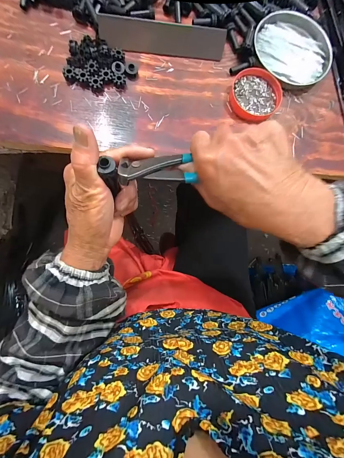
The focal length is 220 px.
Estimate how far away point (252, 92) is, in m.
0.335
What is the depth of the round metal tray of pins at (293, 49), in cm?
36.6
